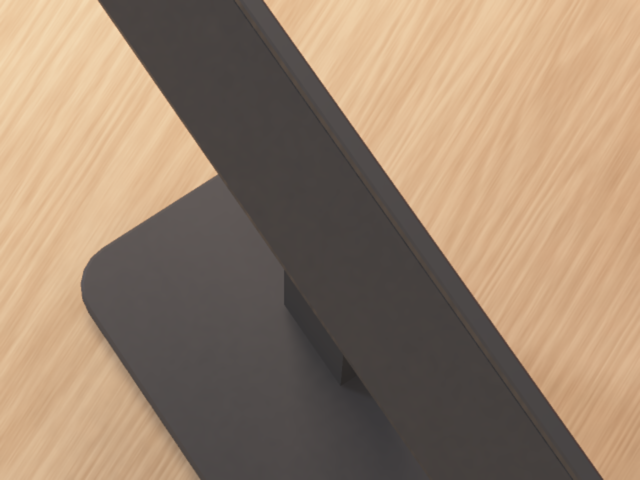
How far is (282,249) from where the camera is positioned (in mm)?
1369

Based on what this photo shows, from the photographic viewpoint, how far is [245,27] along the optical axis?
1131 millimetres

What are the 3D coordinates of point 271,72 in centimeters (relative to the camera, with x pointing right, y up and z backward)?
(-2.0, 6.7, -113.6)

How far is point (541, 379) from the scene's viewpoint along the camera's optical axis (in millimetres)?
1541

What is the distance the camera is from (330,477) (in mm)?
1515

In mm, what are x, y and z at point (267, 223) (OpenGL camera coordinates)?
(-25, 8, -1364)

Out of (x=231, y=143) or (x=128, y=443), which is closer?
(x=231, y=143)

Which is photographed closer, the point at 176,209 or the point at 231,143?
the point at 231,143

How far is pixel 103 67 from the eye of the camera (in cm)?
158.6

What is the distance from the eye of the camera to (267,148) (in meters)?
1.245

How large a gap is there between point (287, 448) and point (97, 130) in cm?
21.1

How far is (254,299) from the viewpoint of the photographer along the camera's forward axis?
1.541 meters

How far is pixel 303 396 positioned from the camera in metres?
1.526

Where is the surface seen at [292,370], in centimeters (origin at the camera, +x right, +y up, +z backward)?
(-1.5, -7.1, -153.0)

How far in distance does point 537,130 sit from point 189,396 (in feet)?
0.811

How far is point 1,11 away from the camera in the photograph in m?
1.594

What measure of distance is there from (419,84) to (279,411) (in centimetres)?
20.5

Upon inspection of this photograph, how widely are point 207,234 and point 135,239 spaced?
0.130 ft

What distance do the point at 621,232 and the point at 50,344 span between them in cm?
32.1

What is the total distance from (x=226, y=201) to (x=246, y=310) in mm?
63
